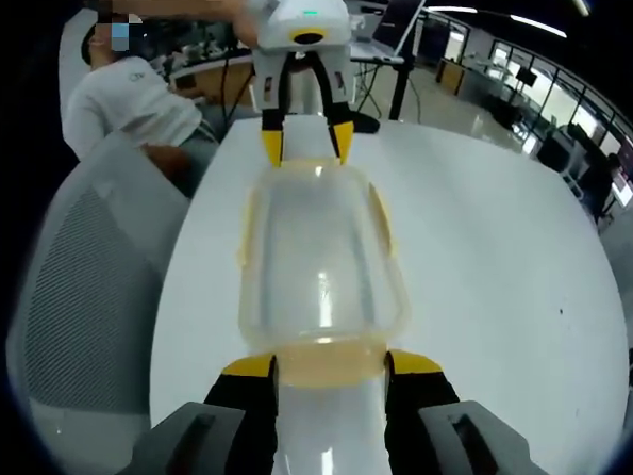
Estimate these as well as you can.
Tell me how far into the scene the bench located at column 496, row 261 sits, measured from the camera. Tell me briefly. The depth of the bench located at column 496, row 261 is 0.253 metres.
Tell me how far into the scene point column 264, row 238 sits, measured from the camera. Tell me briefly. The depth of point column 264, row 238 is 0.257 metres.
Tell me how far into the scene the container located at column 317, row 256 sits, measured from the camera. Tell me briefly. The depth of the container located at column 317, row 256 is 0.227 metres.
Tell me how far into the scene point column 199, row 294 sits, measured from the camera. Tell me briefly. The depth of point column 199, row 294 is 0.227 metres.
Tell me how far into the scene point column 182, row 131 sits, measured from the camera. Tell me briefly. The depth of point column 182, row 131 is 0.669 metres.
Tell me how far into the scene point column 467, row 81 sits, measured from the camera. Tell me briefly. The depth of point column 467, row 81 is 2.774 metres.
